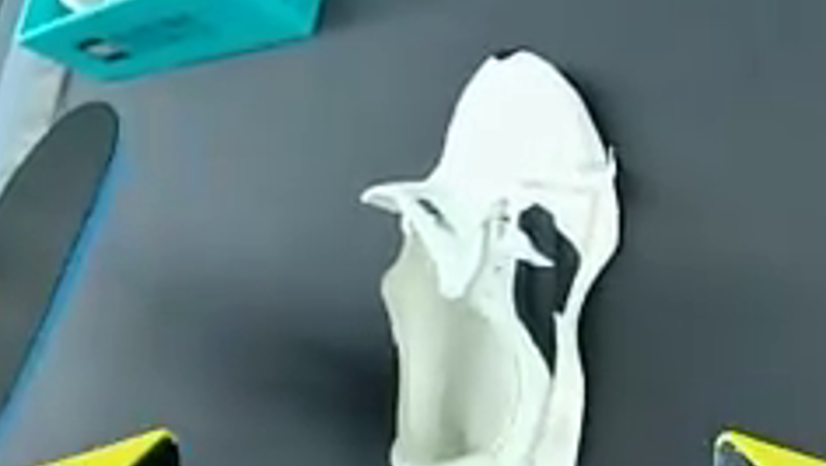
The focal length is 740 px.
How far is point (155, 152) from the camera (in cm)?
75.1
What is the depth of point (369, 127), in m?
0.597
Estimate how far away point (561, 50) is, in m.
0.522
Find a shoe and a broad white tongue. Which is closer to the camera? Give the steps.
Shoe: at (516, 218), depth ≈ 41.8 cm
Broad white tongue: at (432, 211), depth ≈ 36.7 cm
Comparison: 36.7 < 41.8
Closer to the camera: broad white tongue
